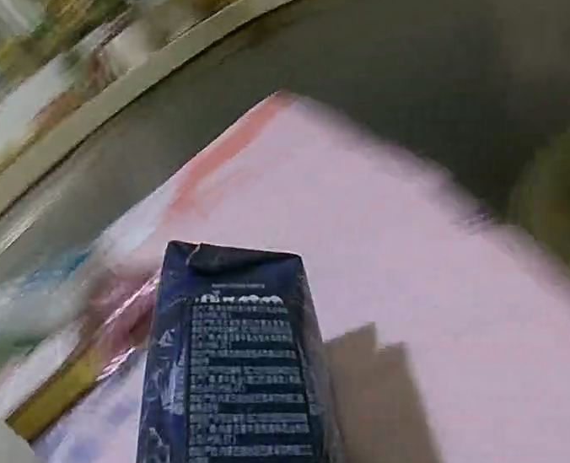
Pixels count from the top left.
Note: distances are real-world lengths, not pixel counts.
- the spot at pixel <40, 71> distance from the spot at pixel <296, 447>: 130.3 cm.
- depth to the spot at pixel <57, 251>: 76.9 cm.
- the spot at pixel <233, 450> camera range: 9.5 cm.
